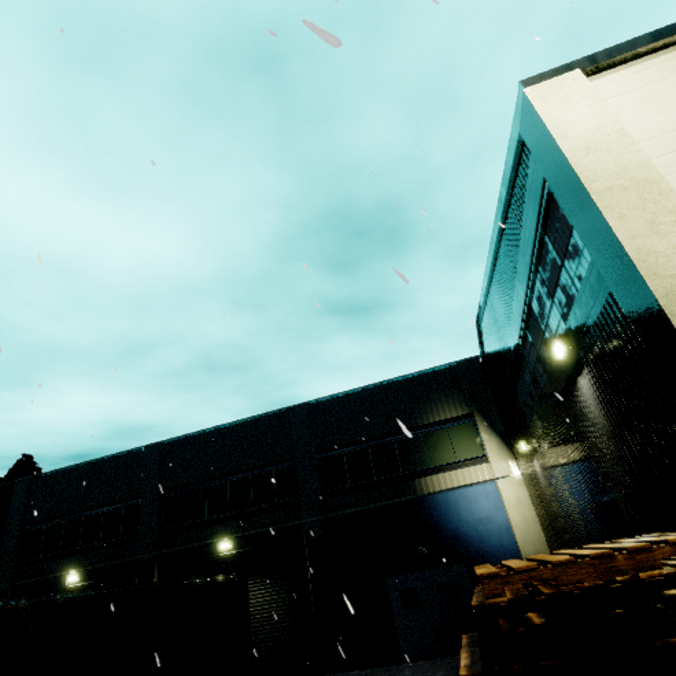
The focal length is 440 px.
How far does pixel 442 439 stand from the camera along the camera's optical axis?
18.7 meters

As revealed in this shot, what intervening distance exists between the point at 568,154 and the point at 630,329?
2.16m

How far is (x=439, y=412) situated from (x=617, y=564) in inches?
620

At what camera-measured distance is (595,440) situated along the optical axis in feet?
25.4

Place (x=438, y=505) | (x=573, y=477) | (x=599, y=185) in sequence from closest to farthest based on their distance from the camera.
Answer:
(x=599, y=185) → (x=573, y=477) → (x=438, y=505)

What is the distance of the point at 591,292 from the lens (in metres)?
5.91

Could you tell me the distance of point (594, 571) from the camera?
355 centimetres

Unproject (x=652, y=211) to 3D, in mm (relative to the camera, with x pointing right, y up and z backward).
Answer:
(3141, 1269, -4365)

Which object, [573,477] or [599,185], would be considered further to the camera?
[573,477]

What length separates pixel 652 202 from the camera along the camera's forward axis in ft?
14.5

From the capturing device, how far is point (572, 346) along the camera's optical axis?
730cm

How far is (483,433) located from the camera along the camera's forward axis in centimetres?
1801

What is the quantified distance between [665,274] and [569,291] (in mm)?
3121

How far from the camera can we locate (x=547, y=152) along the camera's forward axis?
5.37 metres

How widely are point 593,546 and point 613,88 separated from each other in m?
5.36

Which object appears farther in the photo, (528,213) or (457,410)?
(457,410)

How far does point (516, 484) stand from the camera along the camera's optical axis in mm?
16961

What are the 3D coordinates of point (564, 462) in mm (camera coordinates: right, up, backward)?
(5356, -2927, -10590)

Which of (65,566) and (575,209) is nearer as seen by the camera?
(575,209)

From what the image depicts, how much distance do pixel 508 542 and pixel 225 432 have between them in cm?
1311

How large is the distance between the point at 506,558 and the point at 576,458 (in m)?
8.89

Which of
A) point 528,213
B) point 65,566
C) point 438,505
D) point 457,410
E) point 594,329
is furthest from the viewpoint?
point 65,566

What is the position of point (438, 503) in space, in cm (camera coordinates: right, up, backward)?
(395, -650, -1767)
